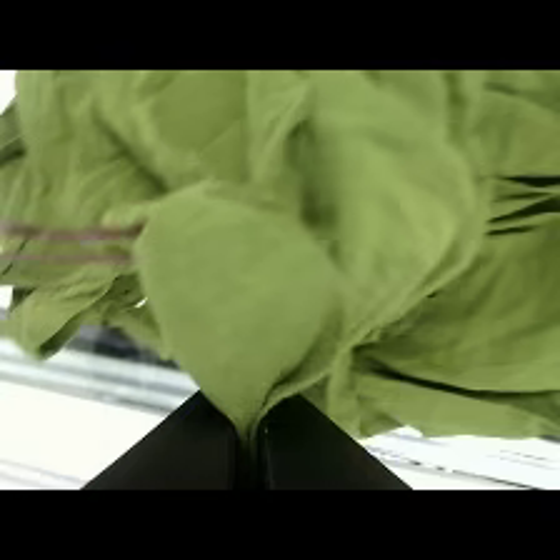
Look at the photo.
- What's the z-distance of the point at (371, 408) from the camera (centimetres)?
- Maybe 44 centimetres.
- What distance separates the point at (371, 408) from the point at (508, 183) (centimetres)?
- approx 19 centimetres
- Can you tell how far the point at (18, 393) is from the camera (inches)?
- Roughly 22 inches.
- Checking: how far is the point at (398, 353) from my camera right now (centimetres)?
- Looks like 43 centimetres.
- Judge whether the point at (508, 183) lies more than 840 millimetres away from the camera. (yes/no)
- no
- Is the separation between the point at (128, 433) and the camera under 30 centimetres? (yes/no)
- no
